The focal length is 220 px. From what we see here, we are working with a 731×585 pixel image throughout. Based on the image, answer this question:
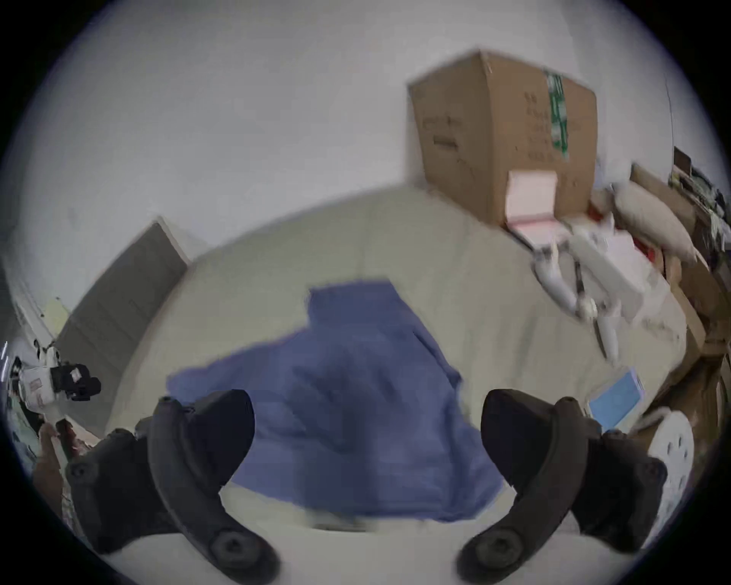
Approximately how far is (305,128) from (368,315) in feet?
3.018

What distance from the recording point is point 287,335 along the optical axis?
425mm

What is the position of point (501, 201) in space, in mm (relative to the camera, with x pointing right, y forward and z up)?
(388, 501, 259)

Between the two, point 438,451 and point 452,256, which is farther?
point 452,256

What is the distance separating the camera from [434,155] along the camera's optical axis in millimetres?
780

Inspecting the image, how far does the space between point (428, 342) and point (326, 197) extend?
934 millimetres

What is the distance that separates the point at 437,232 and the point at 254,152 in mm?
916

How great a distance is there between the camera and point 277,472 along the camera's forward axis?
221 mm

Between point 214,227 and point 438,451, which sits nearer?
point 438,451

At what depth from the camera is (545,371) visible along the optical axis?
248mm

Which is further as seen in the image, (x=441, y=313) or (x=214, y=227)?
(x=214, y=227)

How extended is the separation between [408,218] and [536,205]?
1.412 ft

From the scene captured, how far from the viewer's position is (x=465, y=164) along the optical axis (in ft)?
1.884

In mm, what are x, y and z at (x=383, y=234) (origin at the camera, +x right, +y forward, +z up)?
(57, 643, 180)

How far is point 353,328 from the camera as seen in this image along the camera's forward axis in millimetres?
395

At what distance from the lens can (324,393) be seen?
309 millimetres

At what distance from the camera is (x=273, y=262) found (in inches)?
27.01

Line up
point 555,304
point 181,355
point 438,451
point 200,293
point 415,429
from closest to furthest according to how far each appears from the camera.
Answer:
point 438,451
point 415,429
point 555,304
point 181,355
point 200,293

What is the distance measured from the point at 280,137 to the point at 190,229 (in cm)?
76.0

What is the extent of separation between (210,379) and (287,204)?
93.6 cm

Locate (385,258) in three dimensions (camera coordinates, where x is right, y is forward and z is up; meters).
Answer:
(0.052, 0.548, 0.089)

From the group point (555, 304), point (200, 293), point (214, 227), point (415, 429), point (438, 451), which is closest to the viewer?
point (438, 451)

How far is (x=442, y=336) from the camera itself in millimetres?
351
